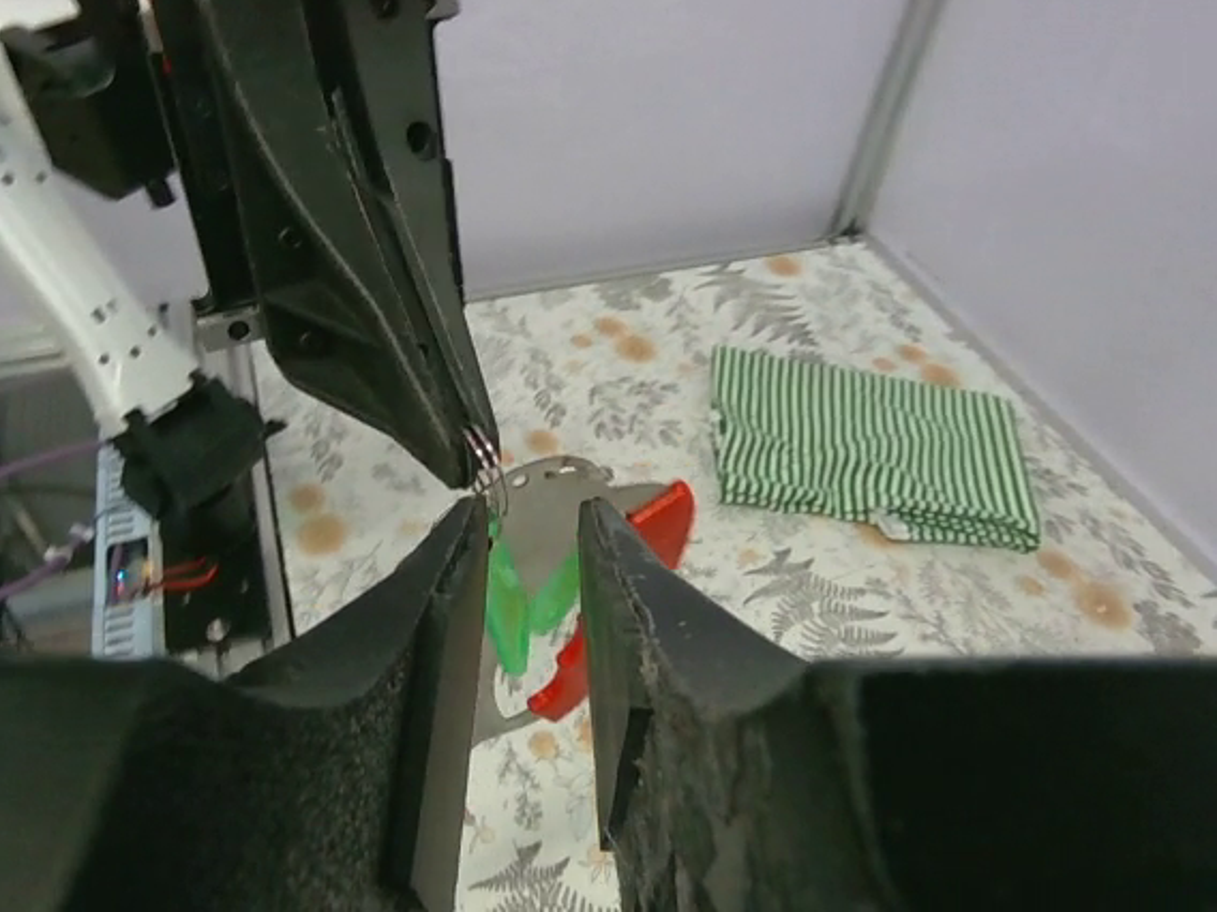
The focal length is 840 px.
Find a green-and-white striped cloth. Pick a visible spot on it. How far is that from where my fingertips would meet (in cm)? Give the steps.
Where the fingertips would meet: at (535, 512), depth ≈ 14.9 cm
Green-and-white striped cloth: at (905, 457), depth ≈ 72.4 cm
Forward = object depth - fingertip depth = 72.4 - 14.9 = 57.5 cm
Right of the fingertips ≈ 31.8 cm
Down from the fingertips ≈ 2.4 cm
Straight-line distance = √(forward² + right² + down²) = √(57.5² + 31.8² + 2.4²) = 65.8 cm
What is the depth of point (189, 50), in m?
0.19
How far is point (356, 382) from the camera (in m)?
0.22
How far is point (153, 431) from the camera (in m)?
0.52
